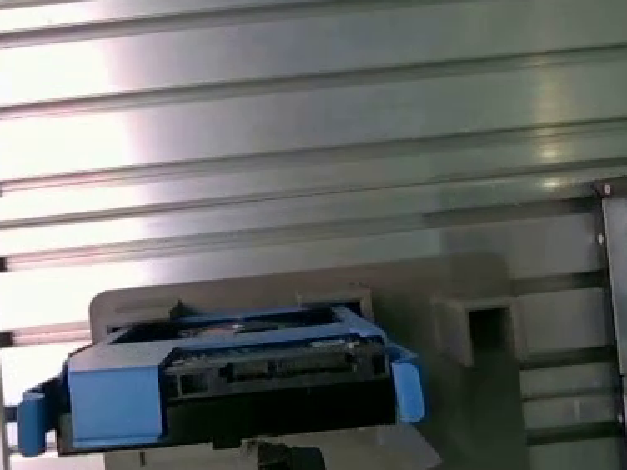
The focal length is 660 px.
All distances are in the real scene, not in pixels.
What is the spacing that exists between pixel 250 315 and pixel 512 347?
0.123 m

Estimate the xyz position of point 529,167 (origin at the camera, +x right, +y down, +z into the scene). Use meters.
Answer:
(0.114, -0.036, 0.360)

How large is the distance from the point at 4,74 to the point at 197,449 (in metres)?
0.221

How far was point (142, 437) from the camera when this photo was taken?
0.185 metres

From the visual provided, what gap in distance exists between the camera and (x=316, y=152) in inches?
13.83

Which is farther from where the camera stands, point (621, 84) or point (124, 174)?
point (621, 84)

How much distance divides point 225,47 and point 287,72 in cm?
3.5

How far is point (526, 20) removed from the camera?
1.178 feet

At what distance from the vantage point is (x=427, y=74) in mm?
356

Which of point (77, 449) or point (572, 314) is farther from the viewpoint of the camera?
point (572, 314)

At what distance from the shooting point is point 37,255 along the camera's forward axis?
340mm

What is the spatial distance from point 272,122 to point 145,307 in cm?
11.7

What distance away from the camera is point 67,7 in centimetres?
33.8

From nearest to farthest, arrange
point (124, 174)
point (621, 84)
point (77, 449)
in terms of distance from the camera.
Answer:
1. point (77, 449)
2. point (124, 174)
3. point (621, 84)

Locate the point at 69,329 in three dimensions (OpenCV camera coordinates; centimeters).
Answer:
(-12.9, 5.0, 34.0)

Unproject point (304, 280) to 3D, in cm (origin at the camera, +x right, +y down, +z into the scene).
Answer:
(-0.5, 2.4, 34.5)

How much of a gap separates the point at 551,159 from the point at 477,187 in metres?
0.042

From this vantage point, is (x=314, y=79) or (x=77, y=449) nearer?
(x=77, y=449)

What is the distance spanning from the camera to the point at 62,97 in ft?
1.110

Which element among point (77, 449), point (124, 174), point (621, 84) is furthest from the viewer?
point (621, 84)

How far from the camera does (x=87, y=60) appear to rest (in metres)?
0.339

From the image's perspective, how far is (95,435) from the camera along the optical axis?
18.4cm

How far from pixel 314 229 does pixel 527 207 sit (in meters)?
0.114
